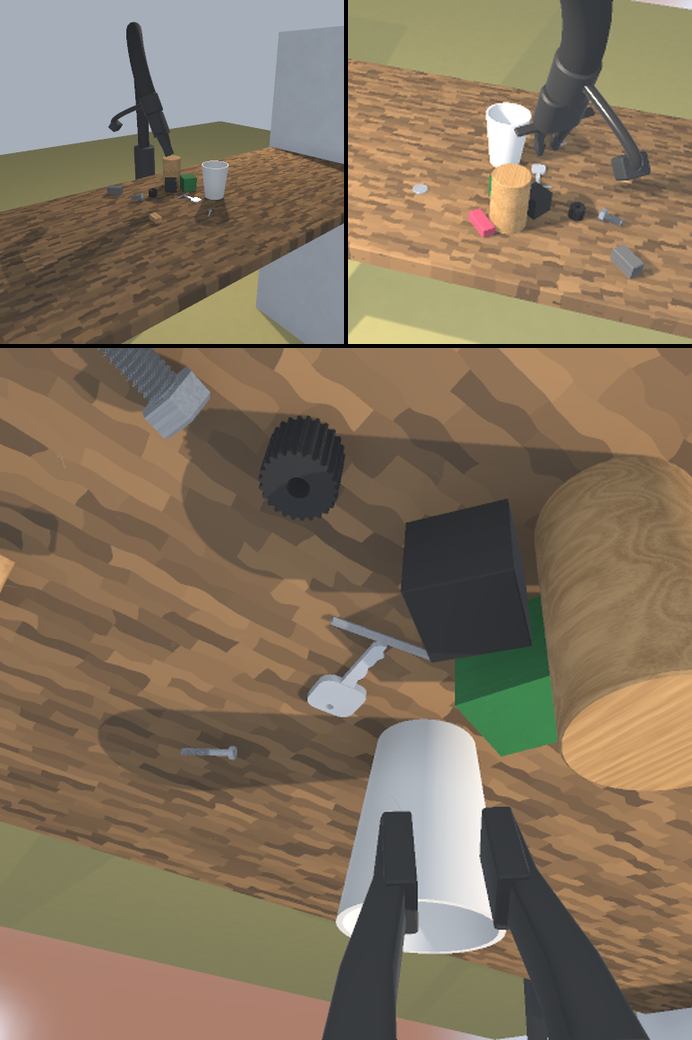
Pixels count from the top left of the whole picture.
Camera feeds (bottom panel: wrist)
Is the cup at (443, 830) nearer than 470mm to the camera or not?
Answer: yes
What is the distance between the gear at (305, 459) and the cup at (443, 830), measured point to point?
Answer: That's roughly 162mm.
how far behind the cylinder at (648, 633), depth-wise, is the key at (344, 687)?
Answer: 146mm.
Is the block at (466, 582) nearer the camera than the cube at (510, 692), or is it the reverse?
Answer: The block is in front.
